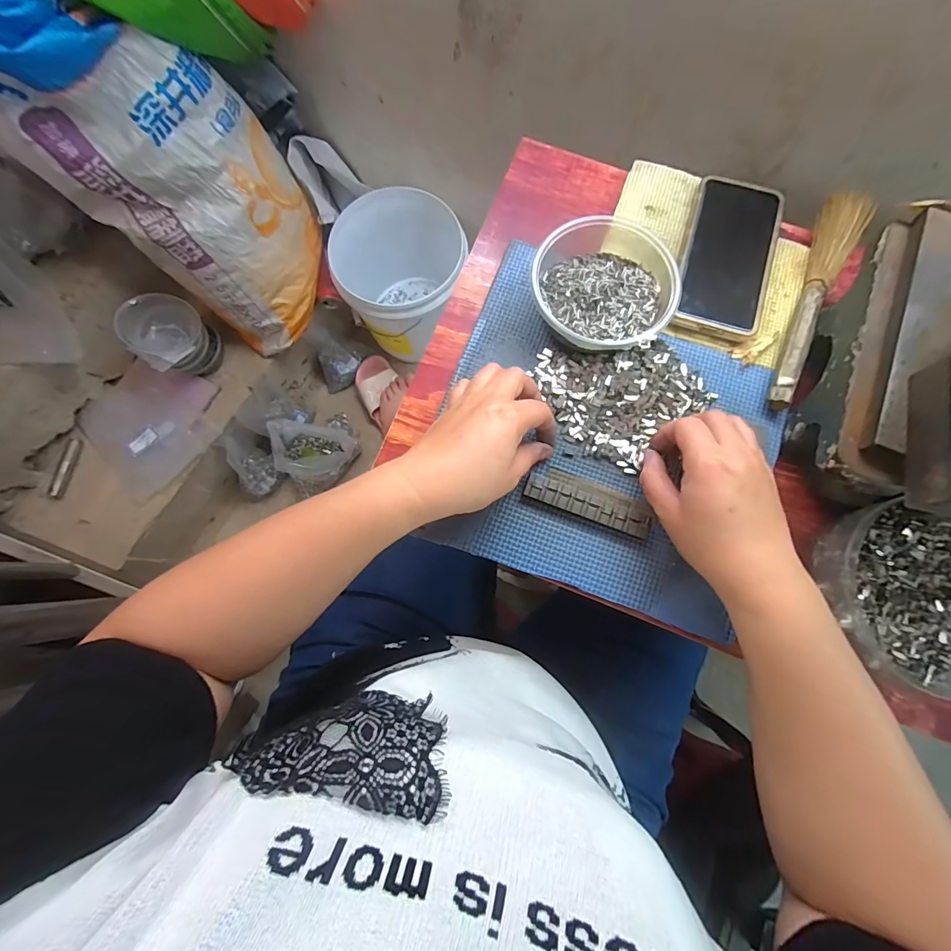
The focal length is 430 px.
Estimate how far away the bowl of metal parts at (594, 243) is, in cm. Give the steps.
Edges: (531, 284), (681, 284)
Real size across the view ~ 12.3 cm
Size in pixels = 681 - 531 = 150 px
Distance from the camera = focal length * real size / size in pixels = 430 * 12.3 / 150 = 35.3 cm
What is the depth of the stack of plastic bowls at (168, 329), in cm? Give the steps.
Edges: (122, 303), (218, 367)
Real size across the view ~ 21.8 cm
Size in pixels = sqrt((218 - 122)**2 + (367 - 303)**2) = 115 px
Distance from the camera = focal length * real size / size in pixels = 430 * 21.8 / 115 = 81.5 cm
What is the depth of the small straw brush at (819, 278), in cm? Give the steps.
Edges: (865, 194), (769, 407)
Real size across the view ~ 20.1 cm
Size in pixels = sqrt((865 - 769)**2 + (407 - 194)**2) = 234 px
Distance from the camera = focal length * real size / size in pixels = 430 * 20.1 / 234 = 36.9 cm
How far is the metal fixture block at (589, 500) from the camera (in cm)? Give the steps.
Edges: (527, 477), (653, 524)
Real size across the view ~ 10.6 cm
Size in pixels = sqrt((653 - 527)**2 + (524 - 477)**2) = 134 px
Distance from the camera = focal length * real size / size in pixels = 430 * 10.6 / 134 = 34.0 cm
